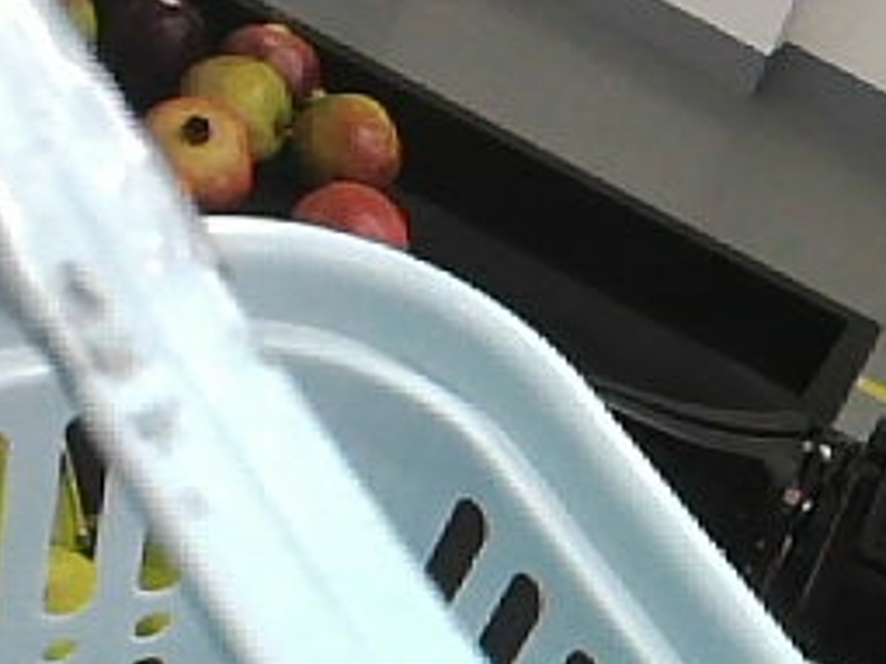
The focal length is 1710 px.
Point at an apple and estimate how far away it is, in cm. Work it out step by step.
Location: (342, 133)
Opposite edges: (293, 140), (397, 140)
Span in pixels = 397 - 293 = 104 px
True span ≈ 7.1 cm
Distance = focal length * true span / span in pixels = 1710 * 7.1 / 104 = 116.7 cm
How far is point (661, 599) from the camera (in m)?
0.25
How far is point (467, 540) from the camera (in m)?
0.31
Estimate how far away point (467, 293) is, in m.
0.27
